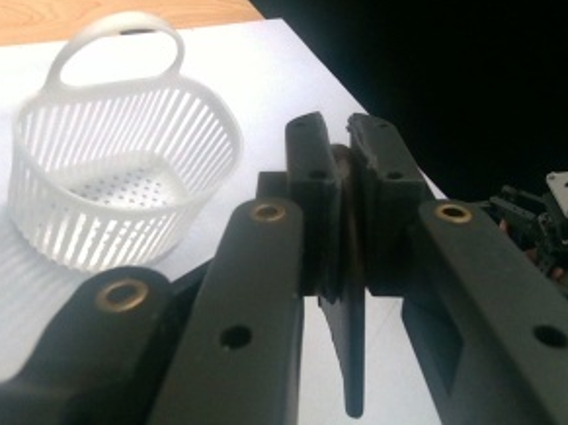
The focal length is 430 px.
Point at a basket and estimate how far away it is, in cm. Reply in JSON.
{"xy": [127, 145], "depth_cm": 33.2}
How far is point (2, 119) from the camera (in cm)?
30.9
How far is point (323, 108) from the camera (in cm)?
57.5
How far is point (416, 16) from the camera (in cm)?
109.3
